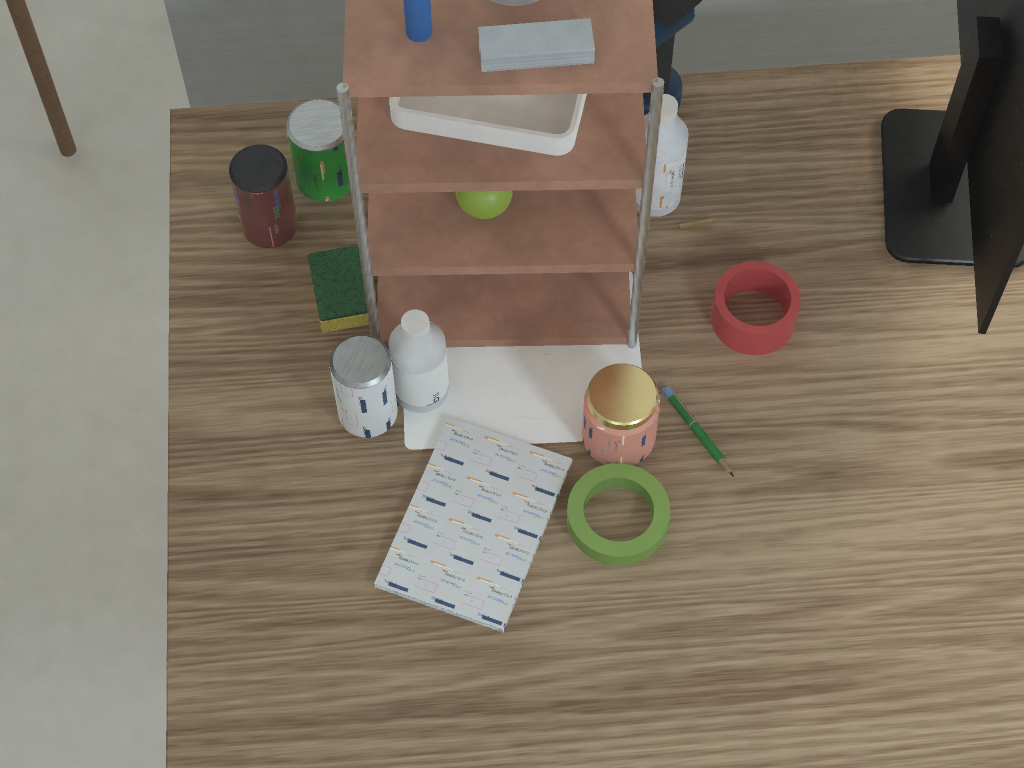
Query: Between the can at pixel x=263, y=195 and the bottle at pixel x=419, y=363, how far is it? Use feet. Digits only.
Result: 0.9
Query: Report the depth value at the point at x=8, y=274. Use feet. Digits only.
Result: 10.3
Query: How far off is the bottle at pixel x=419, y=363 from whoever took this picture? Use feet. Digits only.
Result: 6.6
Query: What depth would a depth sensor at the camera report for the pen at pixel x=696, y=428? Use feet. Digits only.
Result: 6.9
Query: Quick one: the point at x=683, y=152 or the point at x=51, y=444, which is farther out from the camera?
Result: point at x=51, y=444
